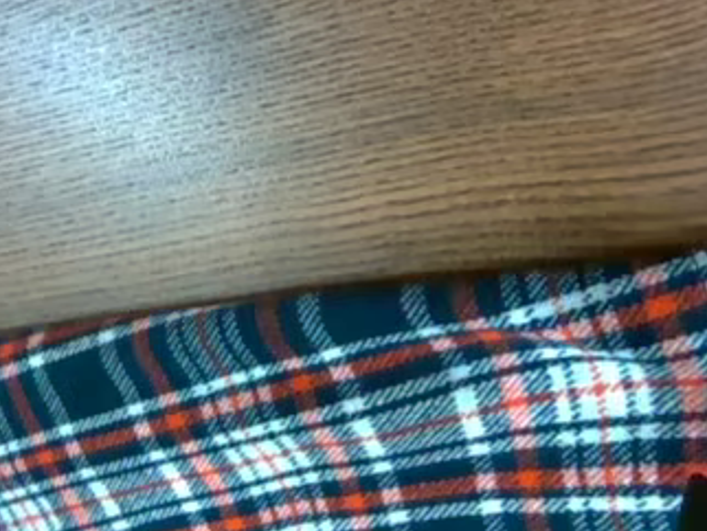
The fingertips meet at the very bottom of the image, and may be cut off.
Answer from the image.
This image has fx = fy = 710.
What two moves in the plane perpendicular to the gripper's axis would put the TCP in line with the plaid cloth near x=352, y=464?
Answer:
0.001 m left, 0.059 m down
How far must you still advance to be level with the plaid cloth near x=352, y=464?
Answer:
approximately 0.075 m
